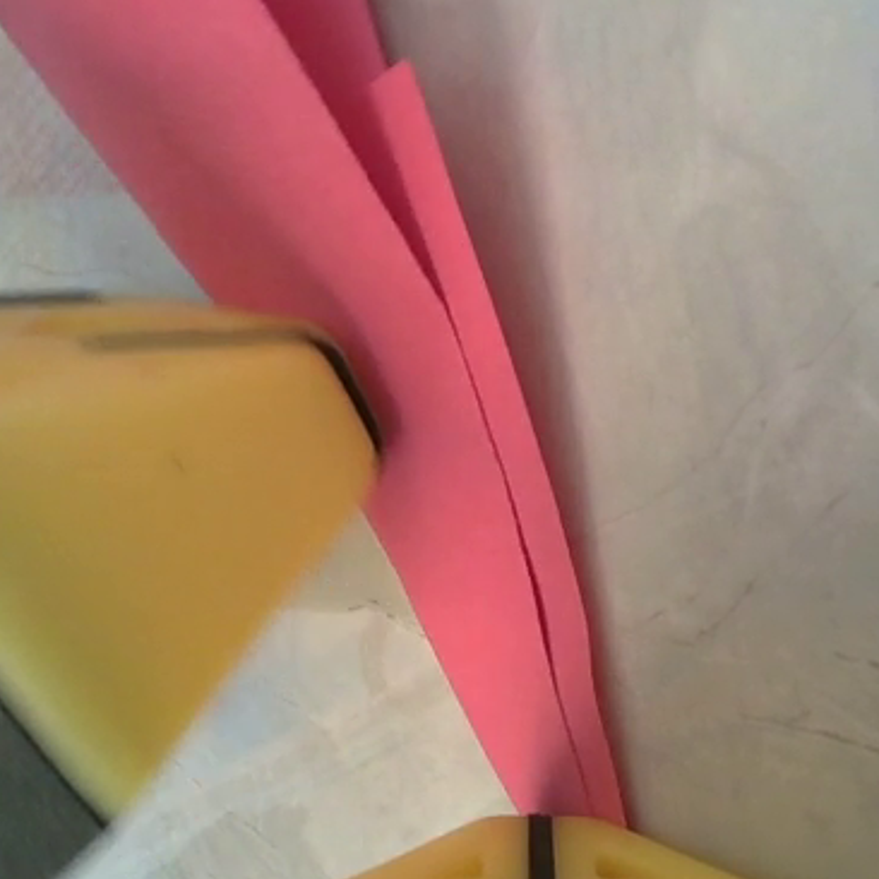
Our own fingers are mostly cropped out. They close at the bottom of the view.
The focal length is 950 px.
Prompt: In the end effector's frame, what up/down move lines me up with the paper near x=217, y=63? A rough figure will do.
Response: It's 0.07 meters up in the gripper's frame.

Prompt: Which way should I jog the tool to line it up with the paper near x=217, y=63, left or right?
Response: Should be left.

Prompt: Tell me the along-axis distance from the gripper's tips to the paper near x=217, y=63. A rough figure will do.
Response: Estimated 0.03 meters.

